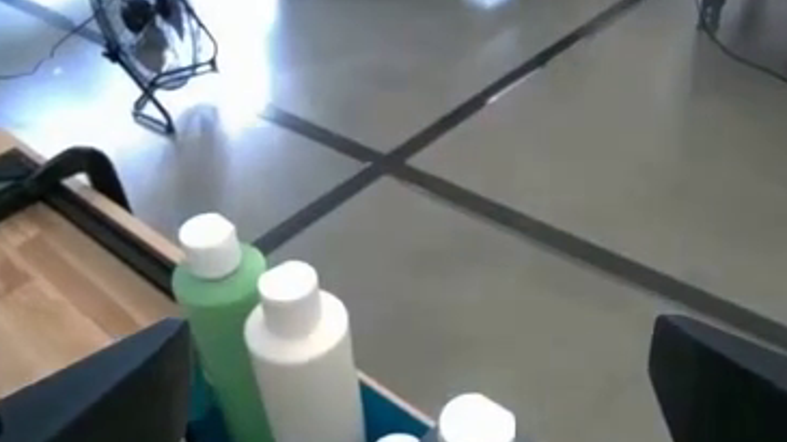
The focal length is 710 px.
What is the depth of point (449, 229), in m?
1.888
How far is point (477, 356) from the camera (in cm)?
154.1
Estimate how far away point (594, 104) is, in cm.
232.2
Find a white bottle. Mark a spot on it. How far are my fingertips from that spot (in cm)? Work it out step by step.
Where the fingertips would meet: pixel (441, 353), depth ≈ 10.9 cm
White bottle: pixel (298, 322), depth ≈ 31.4 cm
Ahead = object depth − fingertip depth = 31.4 − 10.9 = 20.5 cm
Right of the fingertips ≈ -4.4 cm
Down from the fingertips ≈ 2.1 cm
Distance = √(ahead² + right² + down²) = √(20.5² + (-4.4)² + 2.1²) = 21.1 cm
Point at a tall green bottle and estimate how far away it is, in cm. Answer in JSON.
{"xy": [216, 274], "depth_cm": 34.9}
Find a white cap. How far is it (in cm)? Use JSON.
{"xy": [475, 425], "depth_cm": 24.8}
